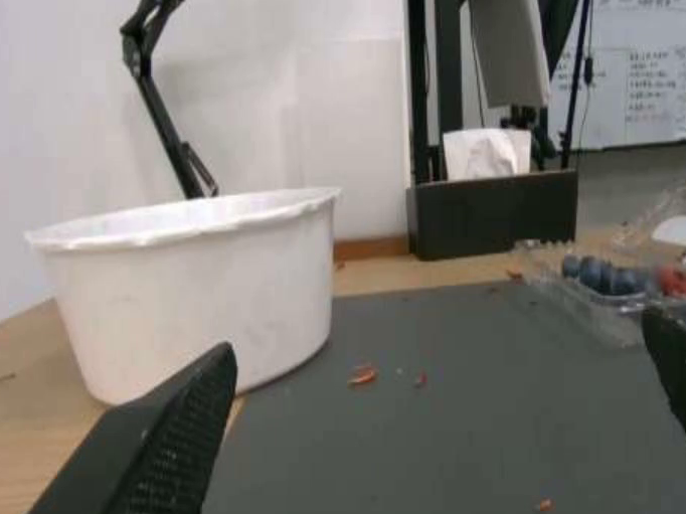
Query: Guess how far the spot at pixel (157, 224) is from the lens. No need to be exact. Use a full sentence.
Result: The spot at pixel (157, 224) is at a depth of 19 inches.
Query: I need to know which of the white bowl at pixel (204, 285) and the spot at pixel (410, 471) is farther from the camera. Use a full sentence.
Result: Comparing the spot at pixel (410, 471) and the white bowl at pixel (204, 285), the more distant object is the white bowl at pixel (204, 285).
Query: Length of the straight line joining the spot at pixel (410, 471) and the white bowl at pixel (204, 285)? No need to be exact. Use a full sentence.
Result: The estimated distance from the white bowl at pixel (204, 285) to the spot at pixel (410, 471) is 6 inches.
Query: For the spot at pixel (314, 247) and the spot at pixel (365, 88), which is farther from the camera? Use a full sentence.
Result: Seen from the camera, of the spot at pixel (314, 247) and the spot at pixel (365, 88) the further one is the spot at pixel (365, 88).
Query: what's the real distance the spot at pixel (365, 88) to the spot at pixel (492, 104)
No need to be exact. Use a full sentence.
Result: The vector from the spot at pixel (365, 88) to the spot at pixel (492, 104) has a length of 40 inches.
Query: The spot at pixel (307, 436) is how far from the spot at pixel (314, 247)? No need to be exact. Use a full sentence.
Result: As the crow flies, the spot at pixel (314, 247) to the spot at pixel (307, 436) is 5 inches.
